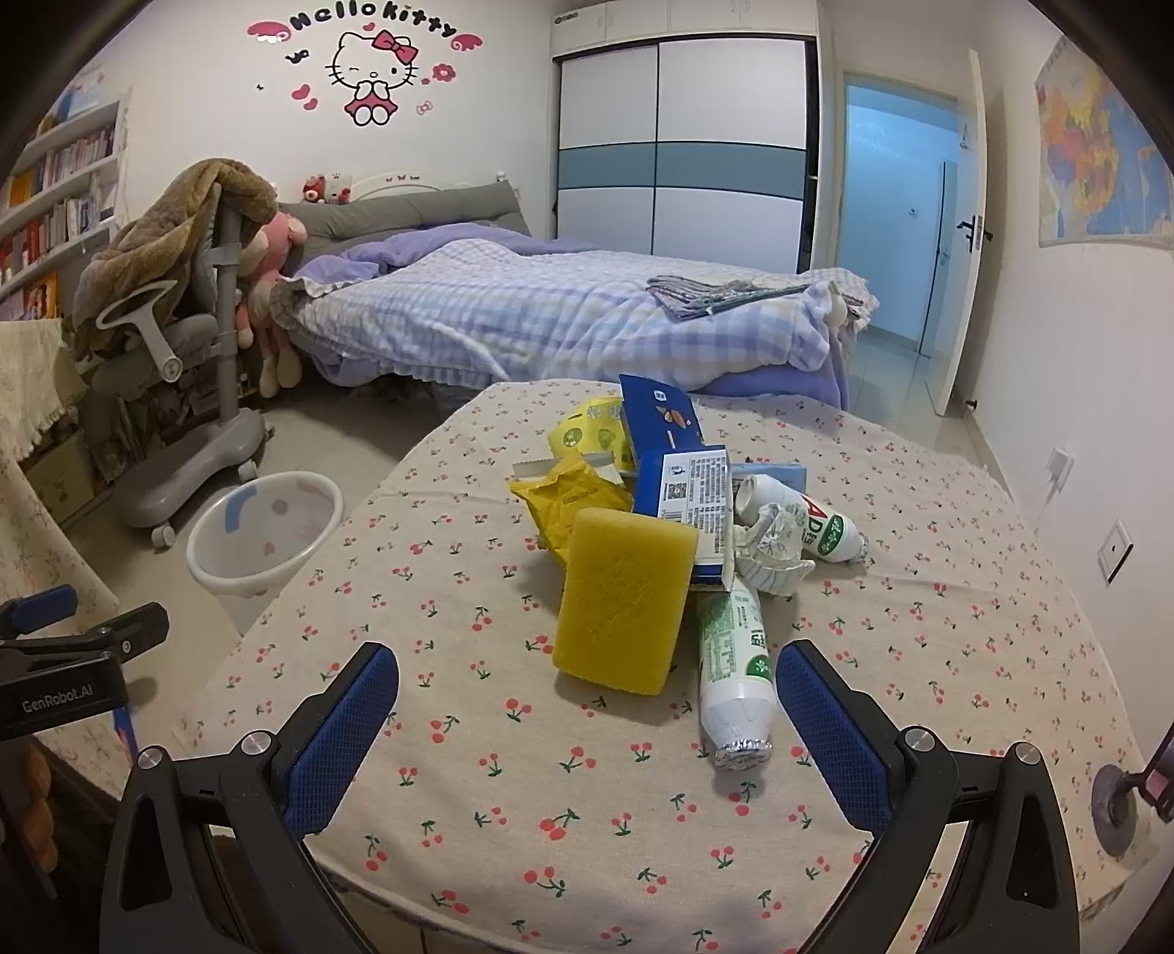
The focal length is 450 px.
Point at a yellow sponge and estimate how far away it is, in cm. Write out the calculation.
Location: (629, 568)
Endpoints: (603, 685), (639, 515)
Apparent size = √((639 − 603)² + (685 − 515)²) = 174 px
Actual size ≈ 8.7 cm
Distance = focal length × actual size / apparent size = 450 × 8.7 / 174 = 22.5 cm
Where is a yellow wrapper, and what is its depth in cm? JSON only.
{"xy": [572, 485], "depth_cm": 29.1}
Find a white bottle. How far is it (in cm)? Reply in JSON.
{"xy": [739, 700], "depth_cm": 18.8}
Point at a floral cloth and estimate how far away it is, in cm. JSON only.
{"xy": [523, 806], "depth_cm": 17.4}
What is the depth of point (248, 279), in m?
1.131
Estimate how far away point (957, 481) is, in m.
0.442
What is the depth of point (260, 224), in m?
0.882
